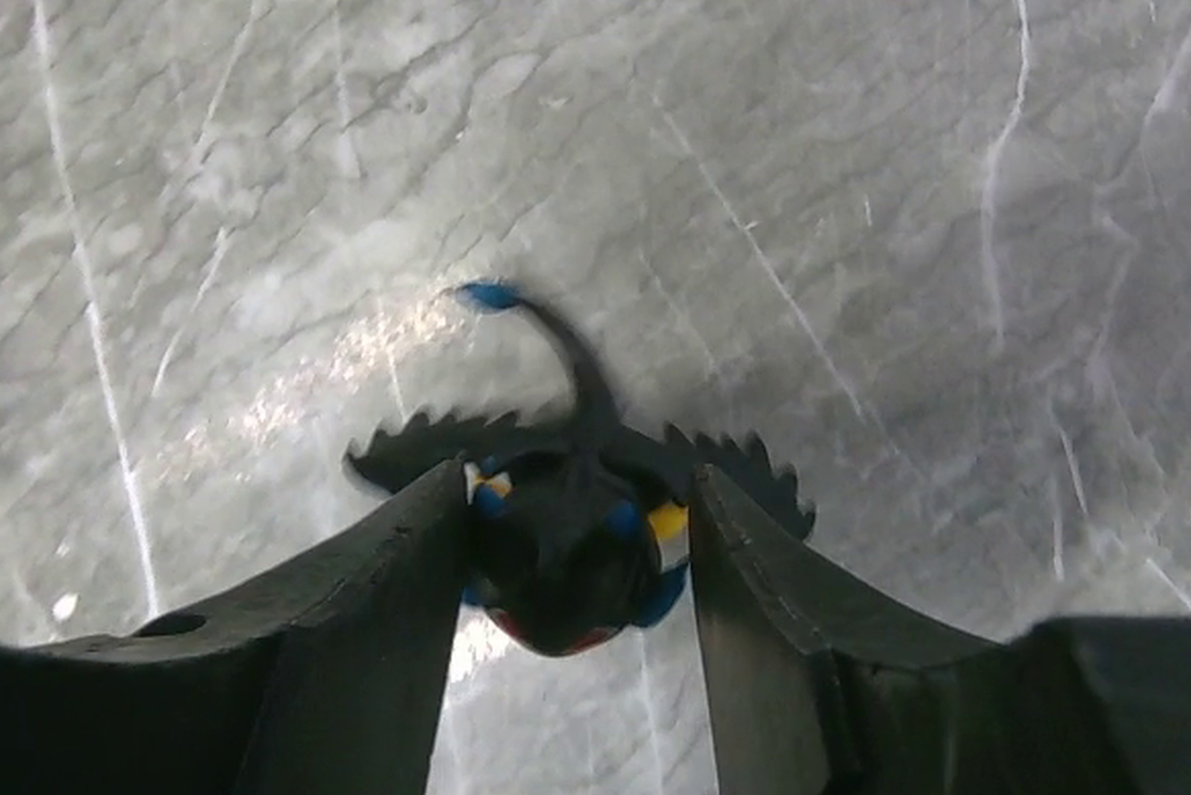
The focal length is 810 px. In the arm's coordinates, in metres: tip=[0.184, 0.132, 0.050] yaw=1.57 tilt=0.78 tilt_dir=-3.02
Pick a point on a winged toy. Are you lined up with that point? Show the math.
Winged toy: at (570, 552)
Where the gripper would land if it went straight down: (591, 463)
Error right in the picture ~ -0.001 m
Error up in the picture ~ -0.014 m
Picture right, in the arm's axes = (cos(yaw), sin(yaw)) = (cos(1.57), sin(1.57)) = (0.001, 1.000)
Picture up, in the arm's axes = (-sin(yaw), cos(yaw)) = (-1.000, 0.001)
Move = error right * picture right + error up * picture up = -0.001 * (0.001, 1.000) + (-0.014) * (-1.000, 0.001) = (0.014, -0.001) m
Goal = tip + move = (0.184, 0.132) + (0.014, -0.001) = (0.198, 0.131) m
Distance to move = sqrt(0.014**2 + (-0.001)**2) = 0.014 m
Lined up (within 0.02 m)? 0.014 < 0.02, so yes
